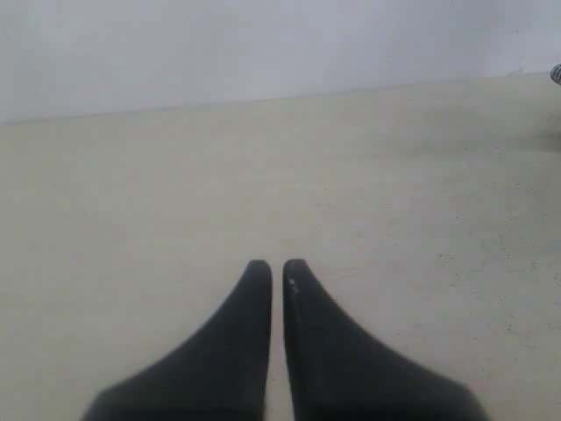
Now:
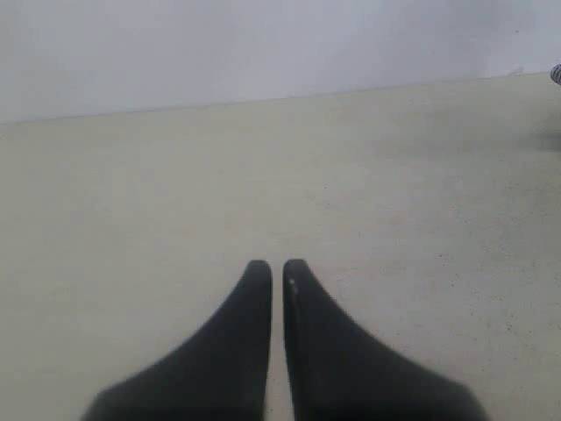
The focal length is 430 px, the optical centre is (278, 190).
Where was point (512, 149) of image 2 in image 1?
[512, 149]
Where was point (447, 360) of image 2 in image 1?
[447, 360]
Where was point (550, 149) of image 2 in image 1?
[551, 149]
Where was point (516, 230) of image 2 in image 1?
[516, 230]
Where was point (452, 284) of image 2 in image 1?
[452, 284]
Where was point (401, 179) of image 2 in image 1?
[402, 179]
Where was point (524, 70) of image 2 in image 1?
[525, 70]
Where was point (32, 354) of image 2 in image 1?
[33, 355]
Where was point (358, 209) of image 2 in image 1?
[358, 209]
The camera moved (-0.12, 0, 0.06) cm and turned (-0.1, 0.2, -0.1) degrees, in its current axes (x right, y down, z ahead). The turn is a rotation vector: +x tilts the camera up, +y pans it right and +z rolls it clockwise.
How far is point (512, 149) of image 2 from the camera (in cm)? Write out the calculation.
In image 1: (512, 149)
Lens distortion: small
With the camera's turn undone = (512, 149) rotated by (0.1, -0.2, 0.1) degrees = (510, 149)
Disparity in x = 510 − 512 = -2 px, too small to triangulate
Estimated depth ≈ 45.5 cm
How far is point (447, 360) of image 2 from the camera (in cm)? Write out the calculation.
In image 1: (447, 360)
Lens distortion: small
With the camera's turn undone = (447, 360) rotated by (0.1, -0.2, 0.1) degrees = (445, 359)
Disparity in x = 445 − 447 = -2 px, too small to triangulate
Estimated depth ≈ 27.3 cm
